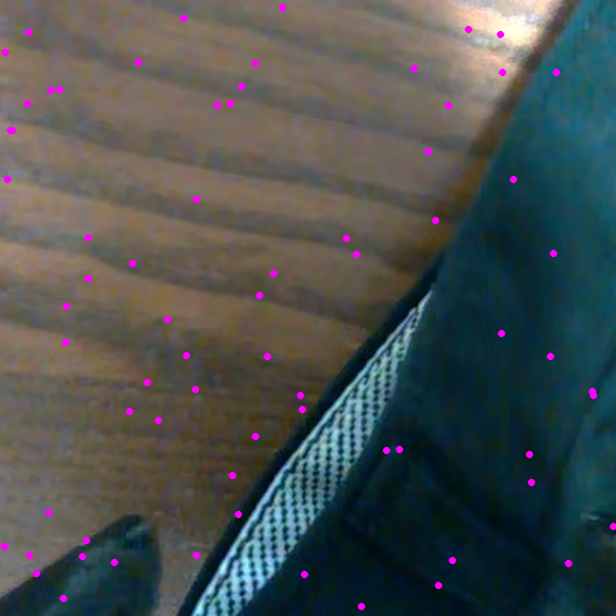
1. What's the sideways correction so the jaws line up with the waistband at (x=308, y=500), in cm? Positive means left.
0.9
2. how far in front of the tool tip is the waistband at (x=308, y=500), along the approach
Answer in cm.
0.8
